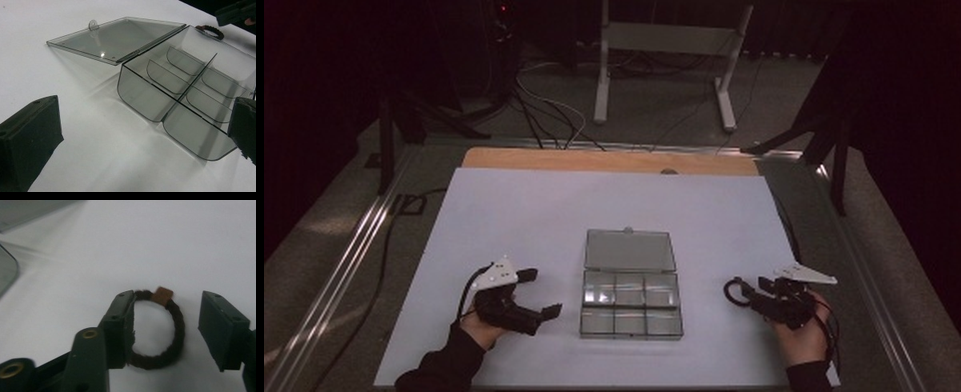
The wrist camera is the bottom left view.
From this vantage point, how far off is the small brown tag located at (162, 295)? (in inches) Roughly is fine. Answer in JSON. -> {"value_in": 6}
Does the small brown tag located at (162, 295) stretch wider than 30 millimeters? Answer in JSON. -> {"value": false}
